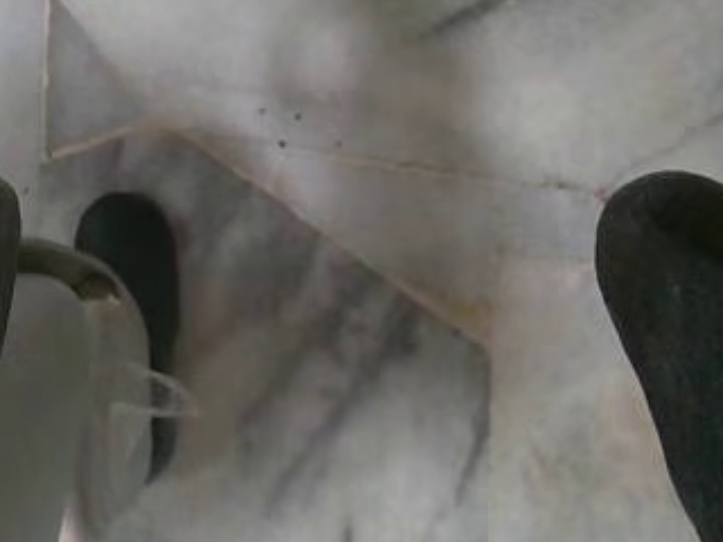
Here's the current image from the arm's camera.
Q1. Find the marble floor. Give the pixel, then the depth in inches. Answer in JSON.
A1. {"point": [459, 55], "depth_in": 24.8}

